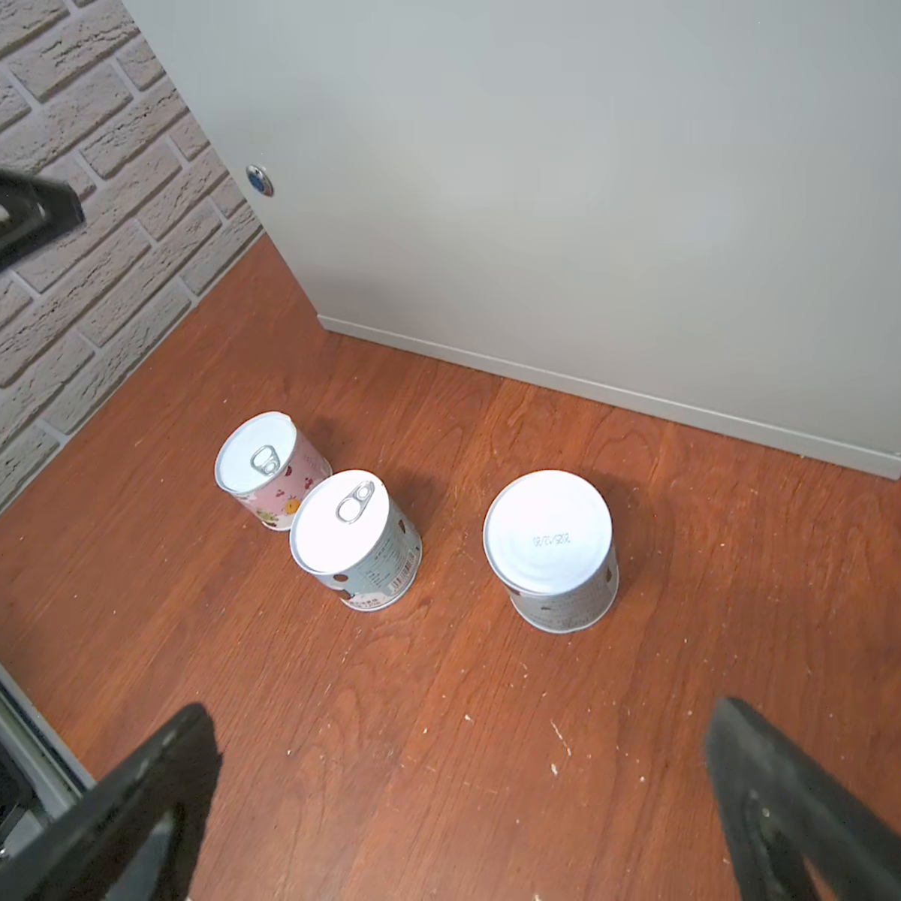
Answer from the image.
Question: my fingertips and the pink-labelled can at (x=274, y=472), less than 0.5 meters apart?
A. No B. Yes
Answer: B

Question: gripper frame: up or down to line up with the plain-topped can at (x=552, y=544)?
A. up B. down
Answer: B

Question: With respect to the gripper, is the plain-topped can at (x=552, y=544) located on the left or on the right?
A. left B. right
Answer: B

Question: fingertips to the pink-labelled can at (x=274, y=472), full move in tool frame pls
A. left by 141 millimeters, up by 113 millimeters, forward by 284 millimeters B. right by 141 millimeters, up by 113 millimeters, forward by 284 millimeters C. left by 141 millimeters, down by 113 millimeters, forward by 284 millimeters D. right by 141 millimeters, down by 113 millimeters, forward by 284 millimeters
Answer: C

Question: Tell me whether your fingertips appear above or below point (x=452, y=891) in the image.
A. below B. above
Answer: B

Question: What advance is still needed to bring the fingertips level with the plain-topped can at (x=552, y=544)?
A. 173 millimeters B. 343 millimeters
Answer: A

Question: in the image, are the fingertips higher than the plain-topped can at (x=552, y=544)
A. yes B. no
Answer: B

